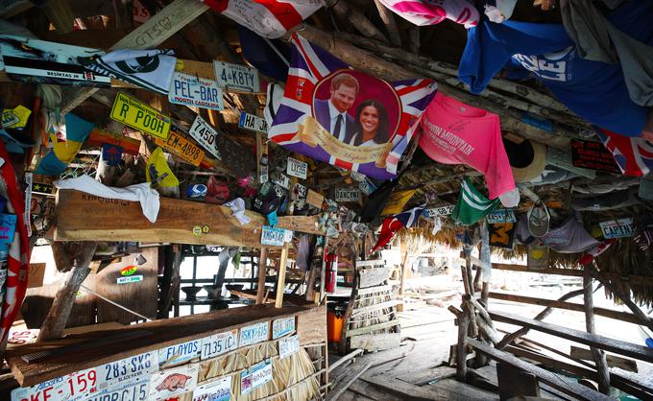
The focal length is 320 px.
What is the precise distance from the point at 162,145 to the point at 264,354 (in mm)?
3560

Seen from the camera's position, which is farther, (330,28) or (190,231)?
(190,231)

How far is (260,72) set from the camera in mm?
3205

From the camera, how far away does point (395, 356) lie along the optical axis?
966cm

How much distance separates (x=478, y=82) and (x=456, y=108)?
966mm

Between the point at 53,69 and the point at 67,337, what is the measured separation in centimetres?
342

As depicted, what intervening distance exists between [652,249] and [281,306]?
7908 millimetres

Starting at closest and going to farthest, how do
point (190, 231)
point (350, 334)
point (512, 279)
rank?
1. point (190, 231)
2. point (350, 334)
3. point (512, 279)

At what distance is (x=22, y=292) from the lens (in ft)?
7.75

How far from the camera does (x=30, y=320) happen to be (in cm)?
693

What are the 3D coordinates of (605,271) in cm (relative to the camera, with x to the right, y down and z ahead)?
(692, 178, 804)

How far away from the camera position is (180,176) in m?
4.84

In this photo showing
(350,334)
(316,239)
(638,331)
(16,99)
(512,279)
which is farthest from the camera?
(512,279)

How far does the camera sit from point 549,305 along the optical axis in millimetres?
8750

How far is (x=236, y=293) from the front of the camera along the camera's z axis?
9383 millimetres

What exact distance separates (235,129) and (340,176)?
268cm

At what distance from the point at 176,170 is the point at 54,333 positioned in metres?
2.36

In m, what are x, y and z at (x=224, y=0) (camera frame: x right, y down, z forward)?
(-0.73, -1.42, 2.30)

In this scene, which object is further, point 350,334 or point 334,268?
point 350,334

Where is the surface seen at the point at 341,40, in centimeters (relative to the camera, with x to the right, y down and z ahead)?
(13, -141, 286)

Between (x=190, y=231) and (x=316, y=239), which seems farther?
(x=316, y=239)

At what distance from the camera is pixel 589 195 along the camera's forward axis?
5941 millimetres

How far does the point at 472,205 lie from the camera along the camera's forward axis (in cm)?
621
